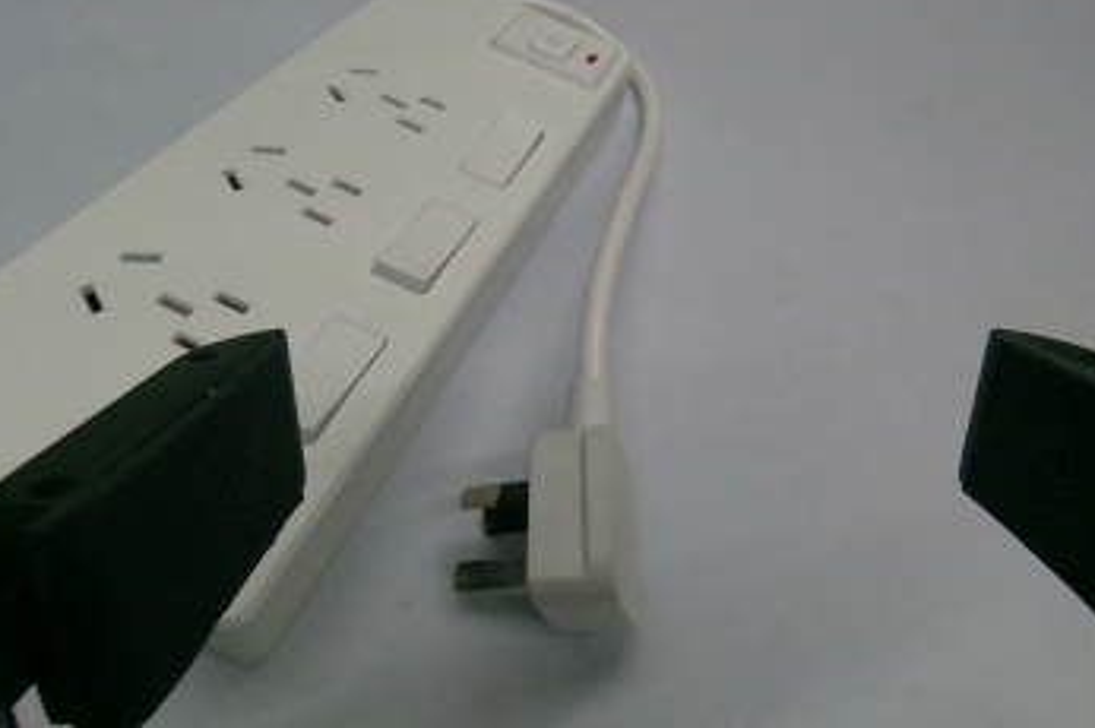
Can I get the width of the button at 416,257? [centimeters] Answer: 1.3cm
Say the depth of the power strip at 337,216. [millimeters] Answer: 167mm
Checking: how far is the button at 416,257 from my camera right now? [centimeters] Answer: 16.2cm
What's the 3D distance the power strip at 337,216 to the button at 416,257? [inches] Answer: 0.9in
